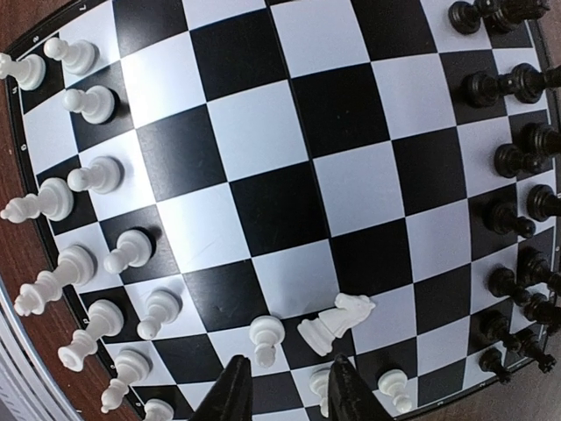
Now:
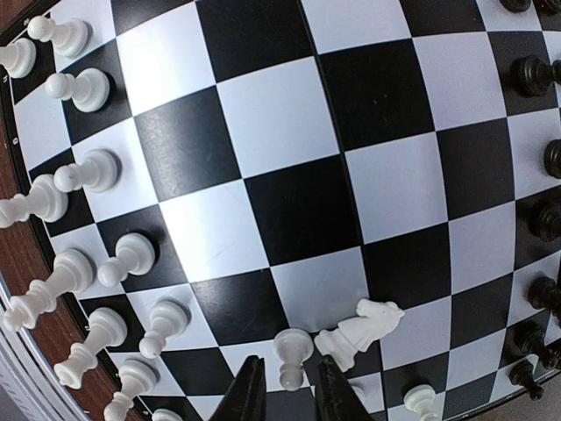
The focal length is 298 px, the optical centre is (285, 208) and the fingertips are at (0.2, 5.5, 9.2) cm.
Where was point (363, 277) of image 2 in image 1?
[332, 266]
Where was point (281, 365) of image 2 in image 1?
[259, 347]
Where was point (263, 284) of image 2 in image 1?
[246, 273]
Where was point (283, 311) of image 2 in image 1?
[263, 298]
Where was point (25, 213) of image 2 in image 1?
[37, 211]
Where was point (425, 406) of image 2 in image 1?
[398, 389]
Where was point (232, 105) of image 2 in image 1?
[220, 120]
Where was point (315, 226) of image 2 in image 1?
[289, 222]
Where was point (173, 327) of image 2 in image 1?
[167, 313]
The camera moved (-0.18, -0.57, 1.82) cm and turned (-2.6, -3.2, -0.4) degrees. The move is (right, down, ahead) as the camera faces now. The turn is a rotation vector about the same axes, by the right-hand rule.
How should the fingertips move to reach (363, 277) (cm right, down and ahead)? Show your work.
In image 1: (332, 266)
Lens distortion: small
Without the rotation = (332, 266) rotated by (2.6, 3.2, 0.4) degrees = (348, 253)
Shift in y = 253 - 277 = -24 px
Pixels from centre = 253 - 208 = 45 px
Depth = (focal length × move down - pixels from centre × move ahead) / shift = (298 × (-0.57) - 45 × 1.82) / (-24) = (-169.86 - 81.9) / (-24) = -251.76 / (-24) = 10.5 cm
Right of the camera ≈ 2.9 cm
Down from the camera ≈ 2.5 cm
Offset = (right, down, depth) - fingertips = (2.9, 2.5, 10.5) - (0.2, 5.5, 9.2) = (2.7, -3.0, 1.3) cm
If I closed now, would that point be between the fingertips? no
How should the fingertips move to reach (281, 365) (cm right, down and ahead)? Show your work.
In image 1: (259, 347)
Lens distortion: too large to triangulate
Estimated depth ≈ 9.1 cm
Right of the camera ≈ -0.1 cm
Down from the camera ≈ 5.3 cm
Offset = (right, down, depth) - fingertips = (-0.1, 5.3, 9.1) - (0.2, 5.5, 9.2) = (-0.3, -0.2, -0.1) cm
If I closed now, would that point be between the fingertips? yes
